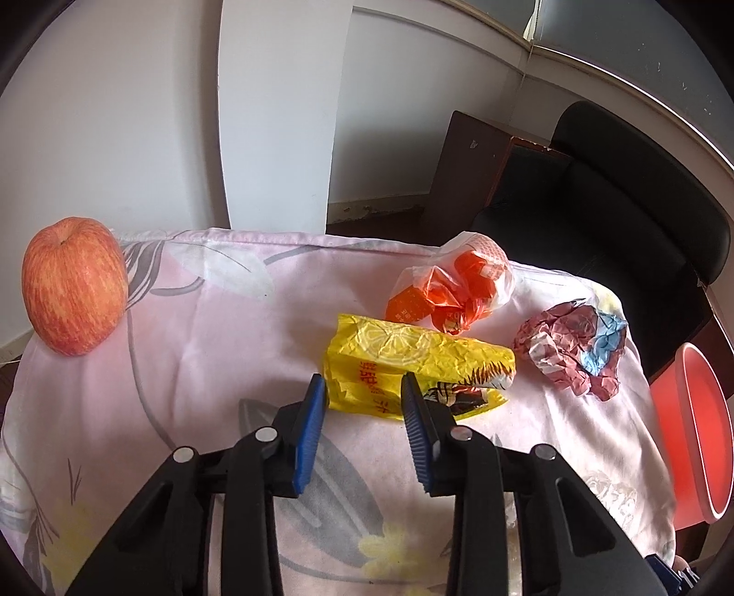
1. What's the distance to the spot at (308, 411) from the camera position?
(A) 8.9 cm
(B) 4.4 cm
(A)
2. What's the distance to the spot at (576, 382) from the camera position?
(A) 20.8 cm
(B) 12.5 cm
(B)
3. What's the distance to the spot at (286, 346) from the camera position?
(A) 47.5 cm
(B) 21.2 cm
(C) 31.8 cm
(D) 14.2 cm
(D)
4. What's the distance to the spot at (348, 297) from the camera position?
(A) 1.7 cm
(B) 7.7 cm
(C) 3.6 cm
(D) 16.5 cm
(D)
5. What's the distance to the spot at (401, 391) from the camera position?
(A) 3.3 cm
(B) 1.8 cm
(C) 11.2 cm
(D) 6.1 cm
(C)
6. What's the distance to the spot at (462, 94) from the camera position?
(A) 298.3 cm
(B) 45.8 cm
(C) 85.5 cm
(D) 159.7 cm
(C)
